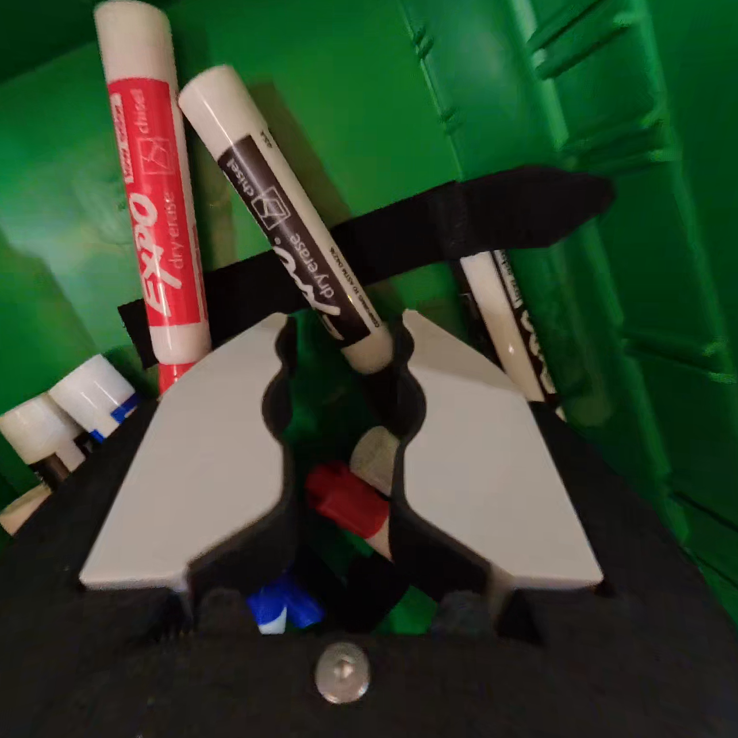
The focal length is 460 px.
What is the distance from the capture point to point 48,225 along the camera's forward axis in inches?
5.37

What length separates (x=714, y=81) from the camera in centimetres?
7.2

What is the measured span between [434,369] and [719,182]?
0.060 metres

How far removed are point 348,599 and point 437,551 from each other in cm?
12.7

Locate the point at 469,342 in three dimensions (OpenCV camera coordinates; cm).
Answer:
(3.6, -1.0, 16.8)

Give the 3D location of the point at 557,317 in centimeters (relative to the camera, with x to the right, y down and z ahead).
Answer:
(5.7, -1.6, 14.2)

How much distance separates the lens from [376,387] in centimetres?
14.6

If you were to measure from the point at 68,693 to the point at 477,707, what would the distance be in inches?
1.67

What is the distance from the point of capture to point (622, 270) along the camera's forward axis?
10.9cm

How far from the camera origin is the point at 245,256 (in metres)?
0.147

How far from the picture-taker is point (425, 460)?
0.083 m

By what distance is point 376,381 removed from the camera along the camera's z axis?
145 mm

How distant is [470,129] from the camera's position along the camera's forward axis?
0.444 feet

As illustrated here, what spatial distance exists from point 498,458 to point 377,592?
4.84 inches

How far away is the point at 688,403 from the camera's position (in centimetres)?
11.1

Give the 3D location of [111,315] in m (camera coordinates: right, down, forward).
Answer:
(-0.083, -0.018, 0.146)
